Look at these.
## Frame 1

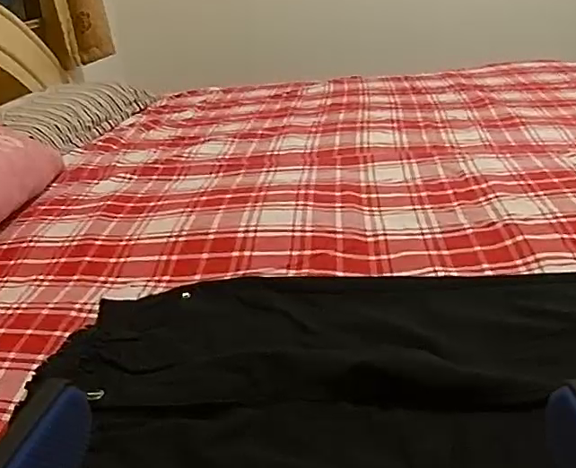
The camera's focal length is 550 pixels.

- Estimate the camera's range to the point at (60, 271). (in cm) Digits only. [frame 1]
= 64.5
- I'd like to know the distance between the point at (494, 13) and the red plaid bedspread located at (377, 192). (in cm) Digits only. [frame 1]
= 178.5
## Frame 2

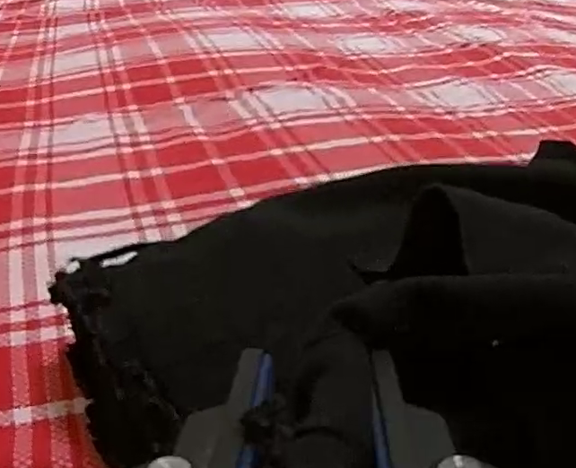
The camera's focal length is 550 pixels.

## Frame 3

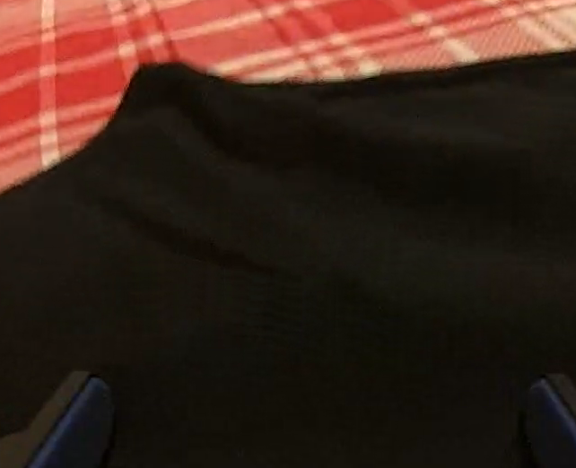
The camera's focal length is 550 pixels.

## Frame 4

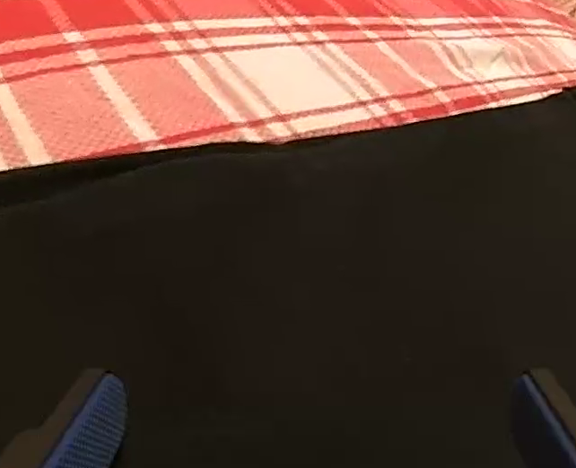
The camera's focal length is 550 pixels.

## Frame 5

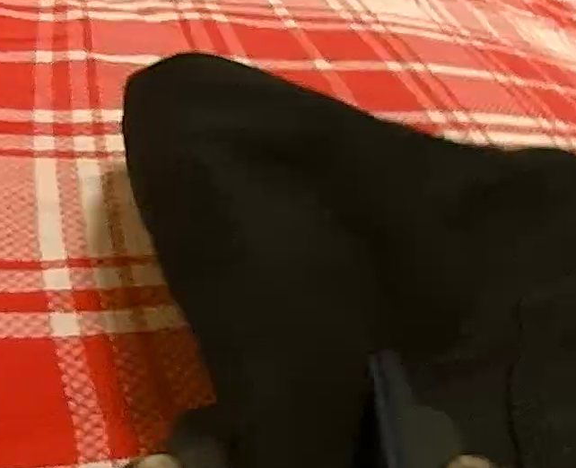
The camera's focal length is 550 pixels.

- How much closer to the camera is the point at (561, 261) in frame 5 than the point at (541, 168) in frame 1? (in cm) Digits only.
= 60.3
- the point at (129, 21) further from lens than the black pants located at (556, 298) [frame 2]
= yes
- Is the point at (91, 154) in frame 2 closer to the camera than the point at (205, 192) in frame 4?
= no
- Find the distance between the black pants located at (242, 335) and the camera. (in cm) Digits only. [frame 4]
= 15.6
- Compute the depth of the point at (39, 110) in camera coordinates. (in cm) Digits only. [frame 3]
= 20.2
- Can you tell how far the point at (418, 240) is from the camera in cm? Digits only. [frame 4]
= 20.8
